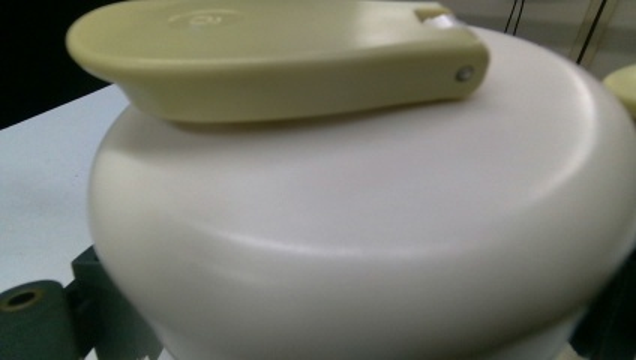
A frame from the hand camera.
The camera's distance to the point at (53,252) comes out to 7.3 inches.
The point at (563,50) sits 44.0 inches from the camera.
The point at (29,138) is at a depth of 11.8 inches.
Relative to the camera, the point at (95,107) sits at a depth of 13.4 inches.
